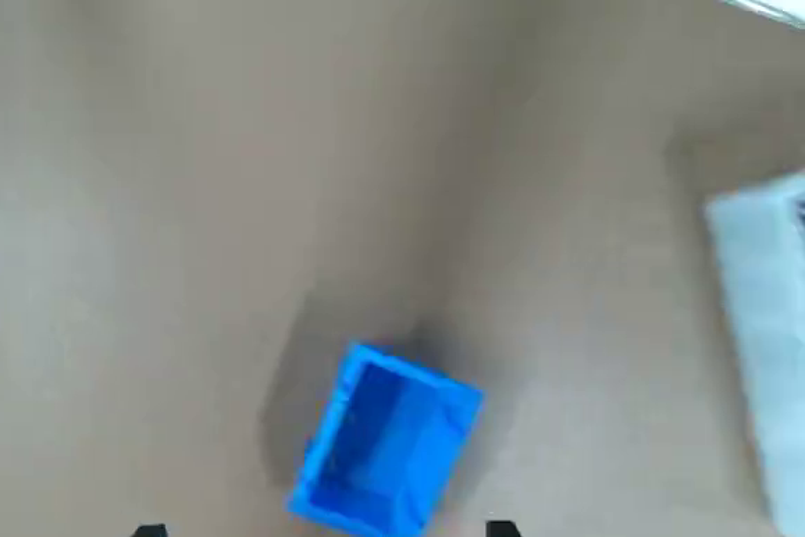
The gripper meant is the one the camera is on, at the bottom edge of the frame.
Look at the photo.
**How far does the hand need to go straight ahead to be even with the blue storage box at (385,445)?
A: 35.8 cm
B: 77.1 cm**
A

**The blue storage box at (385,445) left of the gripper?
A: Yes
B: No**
B

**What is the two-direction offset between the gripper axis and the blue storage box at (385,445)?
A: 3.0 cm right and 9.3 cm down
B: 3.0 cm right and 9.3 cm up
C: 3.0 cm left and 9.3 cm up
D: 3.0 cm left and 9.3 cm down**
A

